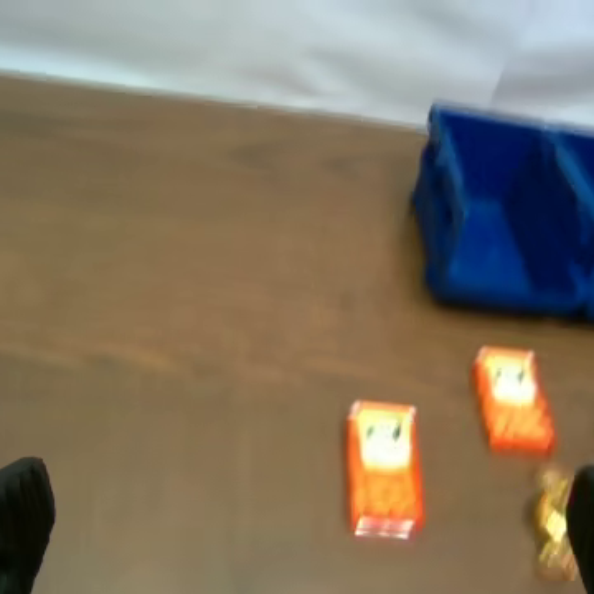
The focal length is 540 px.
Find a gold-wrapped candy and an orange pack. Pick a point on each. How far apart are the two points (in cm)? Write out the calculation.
Gold-wrapped candy: at (558, 566), depth ~ 26.7 cm
Orange pack: at (381, 423), depth ~ 30.0 cm
Offset in the image plane ~ 10.6 cm
Depth offset = 30.0 - 26.7 = 3.3 cm
Total distance = sqrt(offset in the image plane**2 + depth offset**2) = sqrt(10.6**2 + 3.3**2) = 11.1 cm
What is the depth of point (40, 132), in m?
0.48
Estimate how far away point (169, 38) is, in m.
0.53
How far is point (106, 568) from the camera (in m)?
0.24
